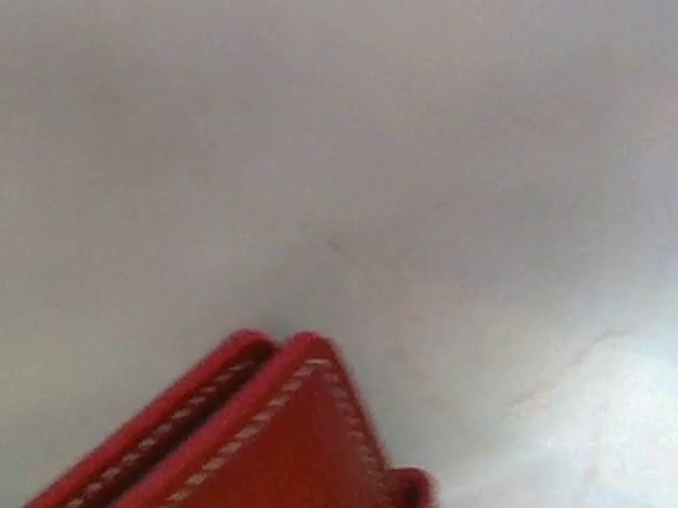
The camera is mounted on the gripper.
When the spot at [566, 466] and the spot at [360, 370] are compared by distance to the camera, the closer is the spot at [360, 370].
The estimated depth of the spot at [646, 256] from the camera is 187 mm.
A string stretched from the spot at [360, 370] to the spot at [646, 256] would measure 85 mm.
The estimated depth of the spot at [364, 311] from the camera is 131 mm.
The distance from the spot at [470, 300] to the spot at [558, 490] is 65 mm.
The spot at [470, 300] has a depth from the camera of 149 mm.
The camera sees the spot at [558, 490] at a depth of 188 mm.
